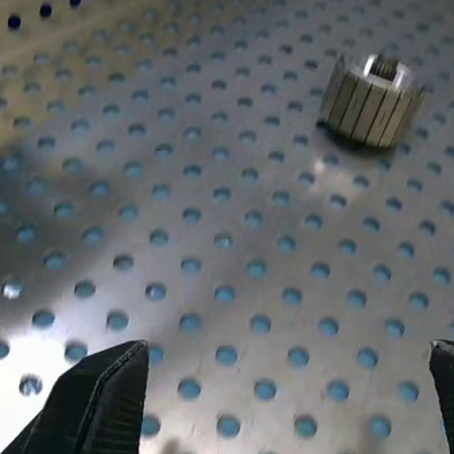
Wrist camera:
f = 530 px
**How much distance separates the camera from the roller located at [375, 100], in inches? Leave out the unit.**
7.7

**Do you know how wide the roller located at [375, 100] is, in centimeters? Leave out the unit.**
3.5

